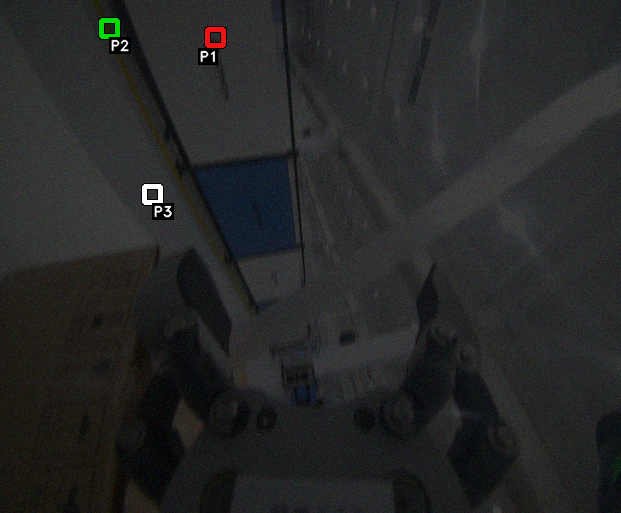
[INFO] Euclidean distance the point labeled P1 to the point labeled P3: 1.21 meters
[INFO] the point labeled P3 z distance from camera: 1.69 meters
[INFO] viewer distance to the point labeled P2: 1.32 meters
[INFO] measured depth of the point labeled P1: 1.55 meters
